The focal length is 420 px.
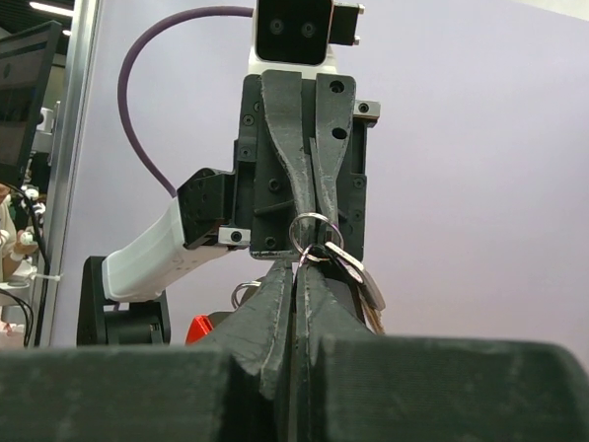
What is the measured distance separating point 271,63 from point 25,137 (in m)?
0.405

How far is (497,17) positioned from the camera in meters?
0.721

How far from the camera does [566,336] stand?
2.637 feet

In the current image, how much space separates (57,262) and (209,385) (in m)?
0.734

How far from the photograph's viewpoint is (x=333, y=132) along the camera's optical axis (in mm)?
210

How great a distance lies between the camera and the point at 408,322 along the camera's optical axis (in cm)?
76.8

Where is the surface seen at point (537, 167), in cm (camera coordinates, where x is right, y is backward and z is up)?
(43.8, -76.1, 9.7)

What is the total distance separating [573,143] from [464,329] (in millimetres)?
392

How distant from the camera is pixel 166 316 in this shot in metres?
0.511

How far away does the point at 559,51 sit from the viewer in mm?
741

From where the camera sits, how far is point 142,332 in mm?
487

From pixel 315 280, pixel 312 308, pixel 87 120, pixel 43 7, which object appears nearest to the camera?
pixel 312 308

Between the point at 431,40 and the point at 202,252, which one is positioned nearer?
the point at 202,252

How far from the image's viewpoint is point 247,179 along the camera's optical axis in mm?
237

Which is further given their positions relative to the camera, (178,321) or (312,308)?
(178,321)

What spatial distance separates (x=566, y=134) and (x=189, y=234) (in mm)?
725

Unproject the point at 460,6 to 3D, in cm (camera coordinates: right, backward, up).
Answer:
(28.0, -71.1, 36.3)

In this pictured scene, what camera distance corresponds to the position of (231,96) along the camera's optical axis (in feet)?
2.232

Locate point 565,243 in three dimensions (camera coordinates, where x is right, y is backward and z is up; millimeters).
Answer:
(506, -784, -42)

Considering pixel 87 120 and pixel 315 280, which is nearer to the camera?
pixel 315 280

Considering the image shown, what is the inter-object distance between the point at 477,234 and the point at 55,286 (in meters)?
0.719

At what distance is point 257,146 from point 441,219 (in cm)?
59.8

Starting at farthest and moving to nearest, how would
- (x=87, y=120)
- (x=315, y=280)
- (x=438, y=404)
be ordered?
(x=87, y=120) → (x=315, y=280) → (x=438, y=404)
